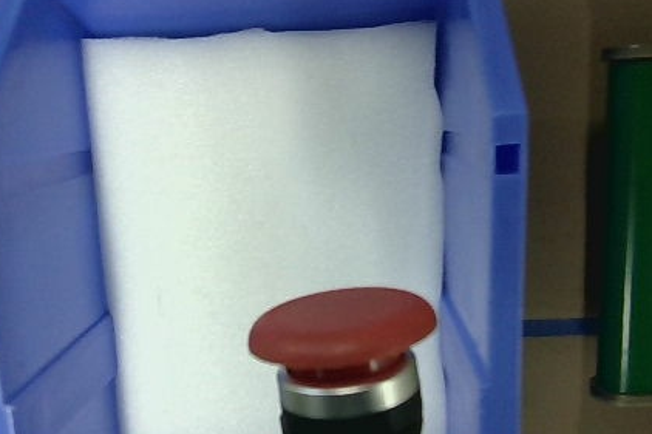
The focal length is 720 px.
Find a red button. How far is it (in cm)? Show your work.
Location: (342, 328)
Endpoints: (249, 336), (428, 336)
Span in pixels = 428 - 249 = 179 px
True span ≈ 3.4 cm
Distance from the camera = focal length × true span / span in pixels = 720 × 3.4 / 179 = 13.7 cm
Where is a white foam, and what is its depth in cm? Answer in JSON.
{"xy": [261, 166], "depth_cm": 35.2}
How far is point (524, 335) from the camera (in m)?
0.398
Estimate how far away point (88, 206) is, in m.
0.350
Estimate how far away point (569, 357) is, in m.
0.400
